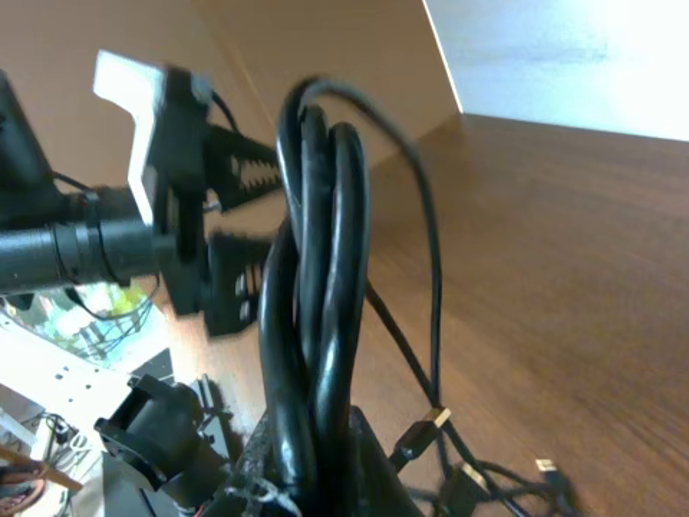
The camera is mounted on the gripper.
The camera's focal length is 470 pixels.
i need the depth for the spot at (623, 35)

Close to 67.2 centimeters.

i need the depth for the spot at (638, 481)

Close to 37.0 centimeters.

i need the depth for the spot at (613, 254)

Close to 56.9 centimeters.

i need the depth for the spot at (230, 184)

Close to 32.6 centimeters.

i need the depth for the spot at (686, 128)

Close to 67.3 centimeters.

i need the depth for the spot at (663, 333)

Close to 46.0 centimeters.

